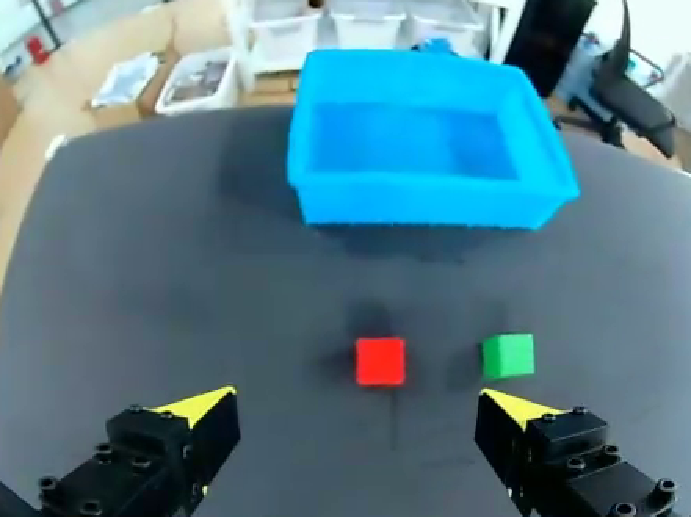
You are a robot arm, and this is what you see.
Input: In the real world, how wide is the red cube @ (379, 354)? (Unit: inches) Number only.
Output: 1.3
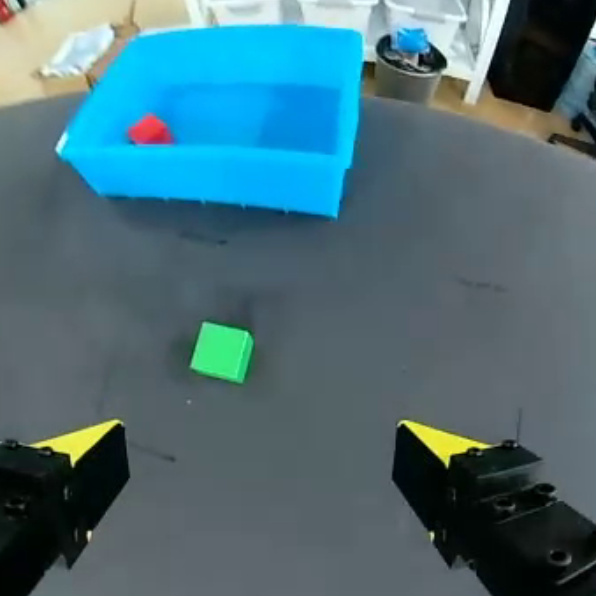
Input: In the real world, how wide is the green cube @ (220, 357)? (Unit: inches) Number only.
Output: 1.3
